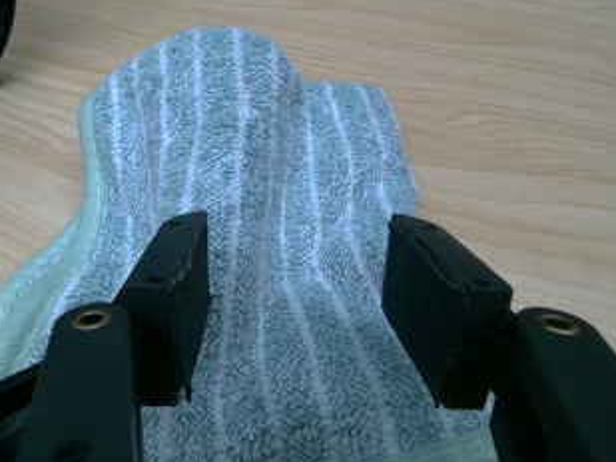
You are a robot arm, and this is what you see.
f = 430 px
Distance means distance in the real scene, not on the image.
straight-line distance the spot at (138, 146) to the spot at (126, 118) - 1.3 cm
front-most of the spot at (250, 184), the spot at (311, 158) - The spot at (250, 184)
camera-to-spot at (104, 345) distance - 5.9 cm
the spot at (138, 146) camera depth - 14.5 cm
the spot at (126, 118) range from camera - 14.9 cm
